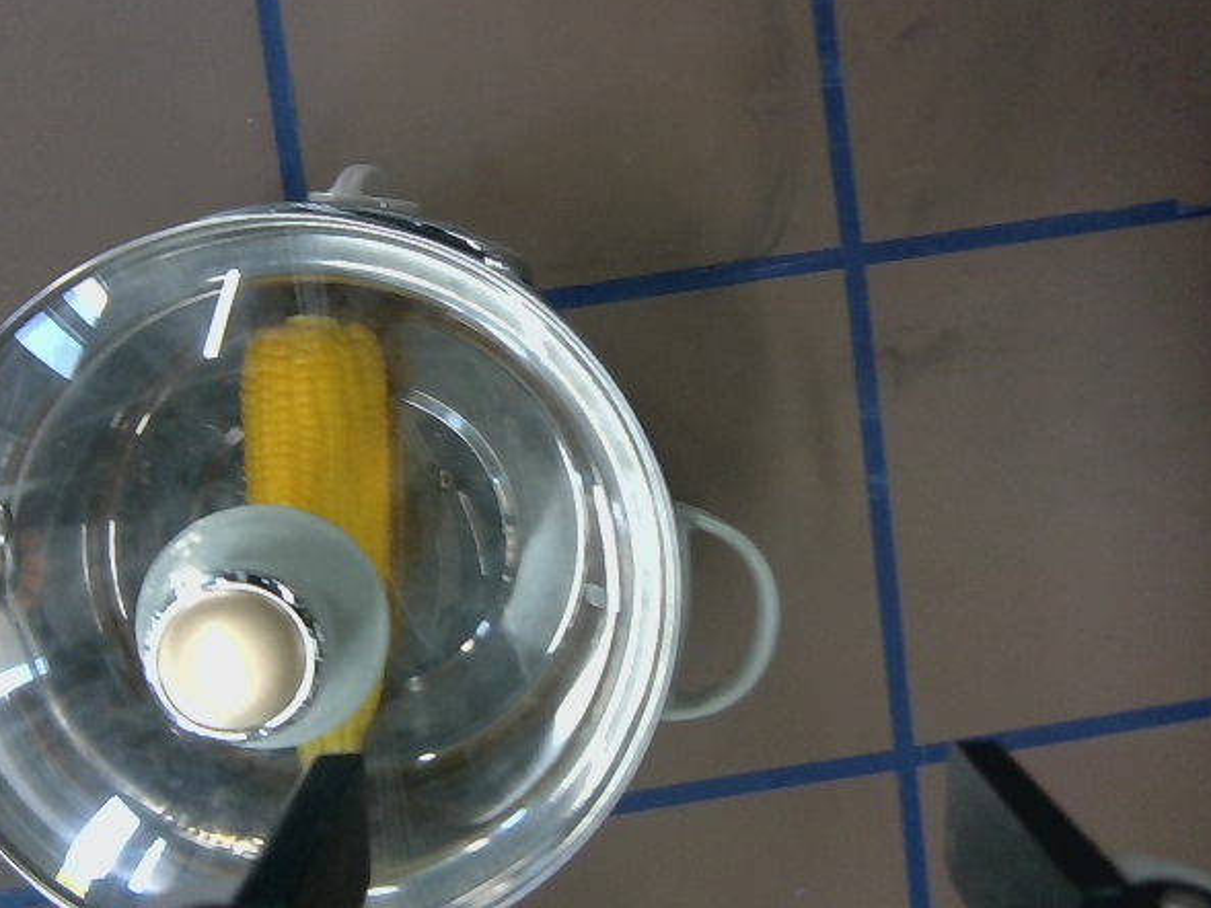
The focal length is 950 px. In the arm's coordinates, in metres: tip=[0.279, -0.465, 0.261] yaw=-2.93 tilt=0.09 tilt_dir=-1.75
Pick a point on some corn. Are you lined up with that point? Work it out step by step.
Corn: at (315, 409)
Spot straight below the gripper: (598, 578)
Gap right in the picture ≈ -0.093 m
Gap up in the picture ≈ 0.060 m
Picture right, in the arm's axes = (cos(yaw), sin(yaw)) = (cos(-2.93), sin(-2.93)) = (-0.978, -0.210)
Picture up, in the arm's axes = (-sin(yaw), cos(yaw)) = (0.210, -0.978)
Move = gap right * picture right + gap up * picture up = -0.093 * (-0.978, -0.210) + 0.060 * (0.210, -0.978) = (0.104, -0.039) m
Target = tip + move = (0.279, -0.465) + (0.104, -0.039) = (0.383, -0.504) m
Length of the move = sqrt(0.104^2 + (-0.039)^2) = 0.111 m
Lined up (within 0.02 m)? 0.111 >= 0.02, so no
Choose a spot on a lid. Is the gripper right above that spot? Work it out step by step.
Lid: at (124, 415)
Spot straight below the gripper: (598, 578)
Gap right in the picture ≈ -0.155 m
Gap up in the picture ≈ 0.060 m
Picture right, in the arm's axes = (cos(yaw), sin(yaw)) = (cos(-2.93), sin(-2.93)) = (-0.978, -0.210)
Picture up, in the arm's axes = (-sin(yaw), cos(yaw)) = (0.210, -0.978)
Move = gap right * picture right + gap up * picture up = -0.155 * (-0.978, -0.210) + 0.060 * (0.210, -0.978) = (0.164, -0.026) m
Target = tip + move = (0.279, -0.465) + (0.164, -0.026) = (0.443, -0.491) m
Length of the move = sqrt(0.164^2 + (-0.026)^2) = 0.166 m
Lined up (within 0.02 m)? 0.166 >= 0.02, so no
